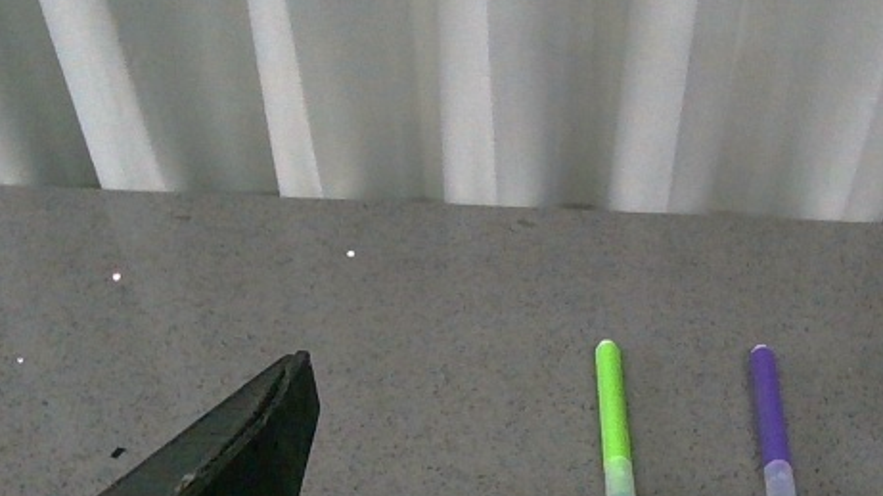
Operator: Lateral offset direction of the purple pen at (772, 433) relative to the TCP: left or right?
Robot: Easy: right.
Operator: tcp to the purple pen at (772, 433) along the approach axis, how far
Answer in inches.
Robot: Estimated 9.7 in.
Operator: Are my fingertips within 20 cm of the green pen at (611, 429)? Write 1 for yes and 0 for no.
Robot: 0
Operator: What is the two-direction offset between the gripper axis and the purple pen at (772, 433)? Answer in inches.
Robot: The gripper should go 4.8 in to the right and 10.1 in down.
